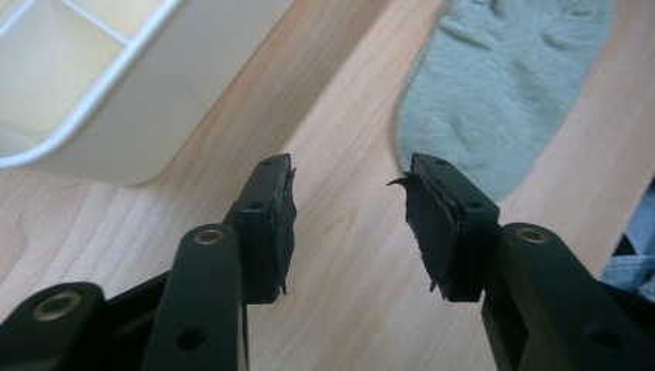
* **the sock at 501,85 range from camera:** 187 mm
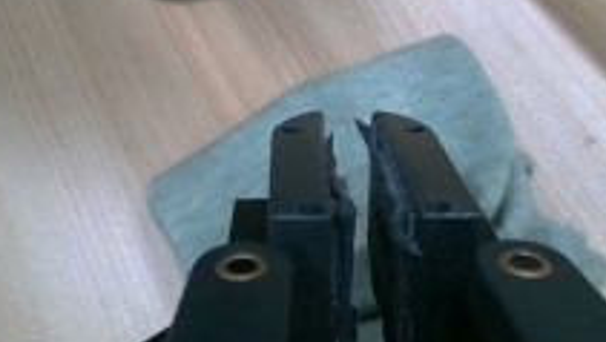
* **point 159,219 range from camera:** 161 mm
